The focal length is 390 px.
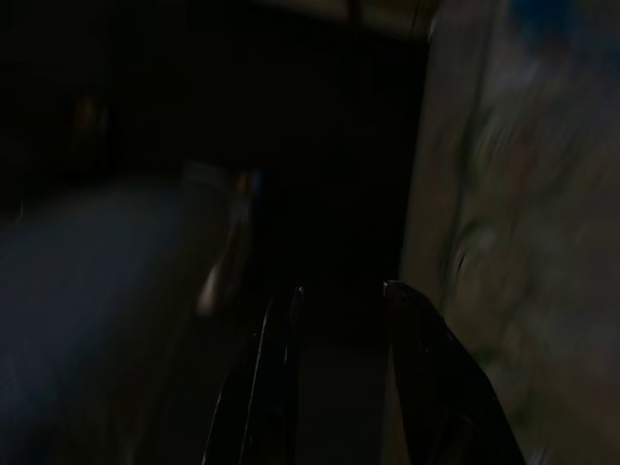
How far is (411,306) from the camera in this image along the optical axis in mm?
92

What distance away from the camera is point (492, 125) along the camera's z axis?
0.211 metres

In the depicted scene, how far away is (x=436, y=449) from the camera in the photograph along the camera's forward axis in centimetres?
6.9

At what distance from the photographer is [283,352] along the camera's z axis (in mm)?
78

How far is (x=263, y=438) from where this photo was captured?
0.065 meters
